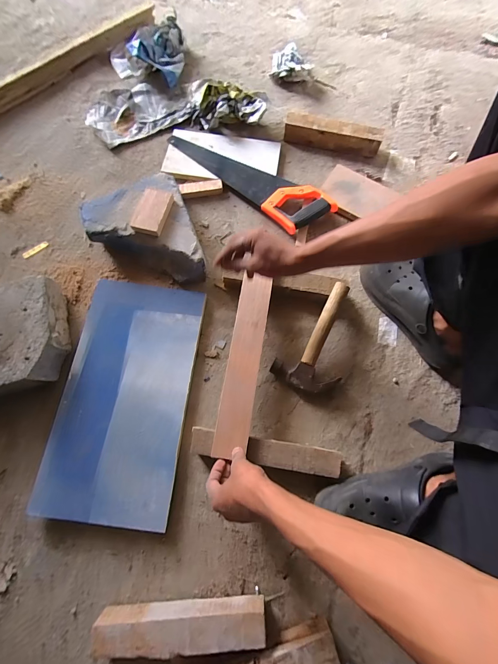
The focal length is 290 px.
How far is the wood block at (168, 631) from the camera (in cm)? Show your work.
Edges: (91, 637), (264, 621)
Real span ≈ 25.8 cm
Span in pixels = √((264 - 91)² + (637 - 621)²) = 174 px
Distance from the camera = focal length × real span / span in pixels = 290 × 25.8 / 174 = 43.0 cm
